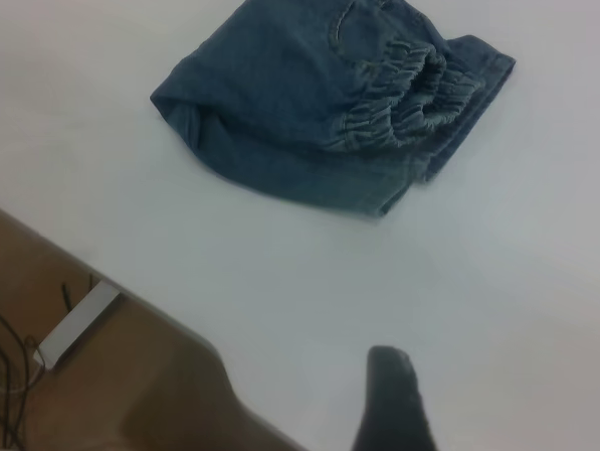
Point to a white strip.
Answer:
(75,326)

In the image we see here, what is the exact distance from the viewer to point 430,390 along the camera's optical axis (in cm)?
45.1

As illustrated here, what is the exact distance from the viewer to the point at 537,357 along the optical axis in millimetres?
462

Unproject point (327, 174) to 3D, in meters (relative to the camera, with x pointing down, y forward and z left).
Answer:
(-0.046, 0.551, -0.024)

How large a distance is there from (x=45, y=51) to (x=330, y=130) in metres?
0.330

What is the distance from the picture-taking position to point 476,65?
2.034 ft

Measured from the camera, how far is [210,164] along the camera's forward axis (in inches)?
22.17

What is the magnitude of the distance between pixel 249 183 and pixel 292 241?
71 mm

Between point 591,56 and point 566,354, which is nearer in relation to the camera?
point 566,354

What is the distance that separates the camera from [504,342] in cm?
46.9

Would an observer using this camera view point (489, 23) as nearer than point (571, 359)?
No

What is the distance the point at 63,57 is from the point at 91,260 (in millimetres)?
260

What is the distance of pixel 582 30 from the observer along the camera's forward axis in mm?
662

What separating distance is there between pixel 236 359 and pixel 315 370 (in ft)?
0.198

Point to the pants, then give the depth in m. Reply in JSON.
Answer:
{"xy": [308, 108], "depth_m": 0.578}

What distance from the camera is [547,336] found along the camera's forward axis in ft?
1.544

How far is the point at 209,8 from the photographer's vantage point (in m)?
0.694

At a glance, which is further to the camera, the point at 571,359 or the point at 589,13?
the point at 589,13

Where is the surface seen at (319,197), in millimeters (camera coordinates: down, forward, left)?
(-24, 539, -17)
